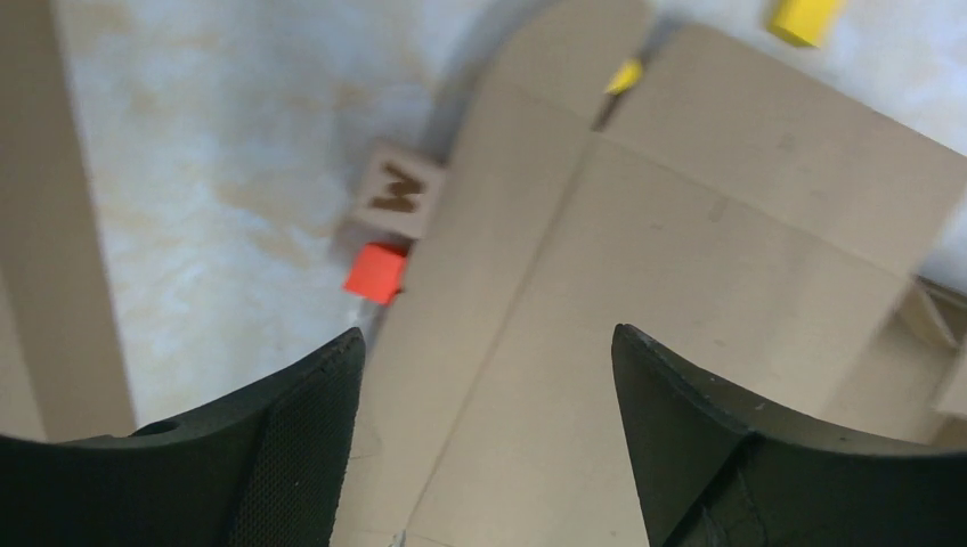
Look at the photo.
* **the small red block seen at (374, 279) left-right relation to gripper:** Left.
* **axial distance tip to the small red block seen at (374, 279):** 0.060 m.
